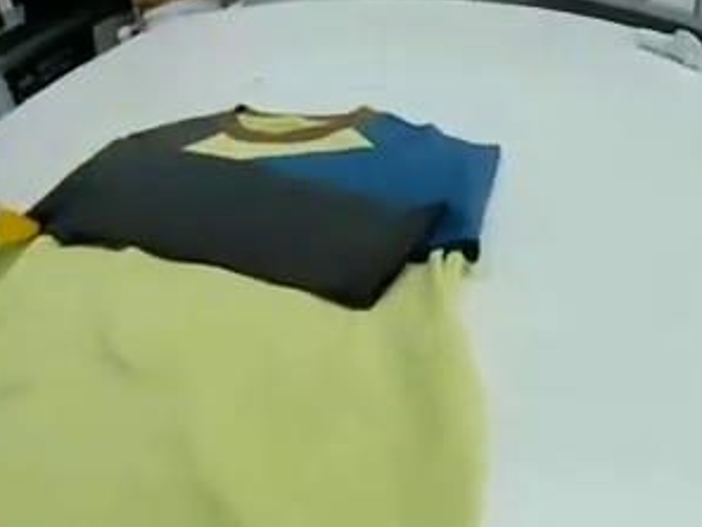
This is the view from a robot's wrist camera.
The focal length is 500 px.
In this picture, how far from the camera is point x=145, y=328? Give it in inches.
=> 9.5
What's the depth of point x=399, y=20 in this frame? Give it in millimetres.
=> 774
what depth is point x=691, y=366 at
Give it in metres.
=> 0.206
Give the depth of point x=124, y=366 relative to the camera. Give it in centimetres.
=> 22.2
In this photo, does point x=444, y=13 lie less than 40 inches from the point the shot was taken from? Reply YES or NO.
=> YES
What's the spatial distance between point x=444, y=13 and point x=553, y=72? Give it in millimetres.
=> 365
